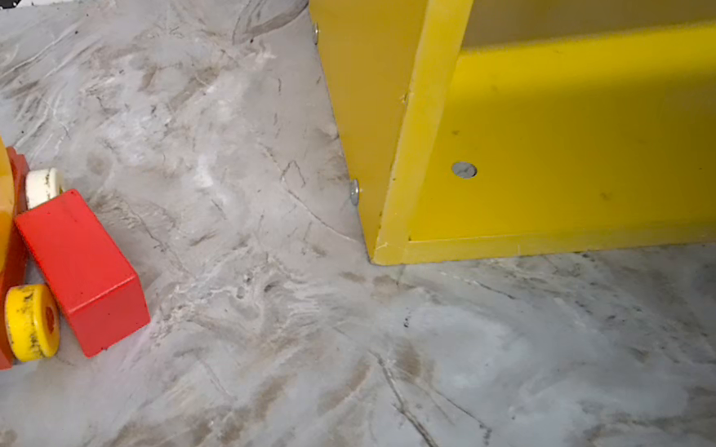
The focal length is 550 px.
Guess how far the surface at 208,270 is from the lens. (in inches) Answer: 8.8 in
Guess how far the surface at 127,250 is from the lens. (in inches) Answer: 8.8 in
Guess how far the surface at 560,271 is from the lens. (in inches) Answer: 9.6 in
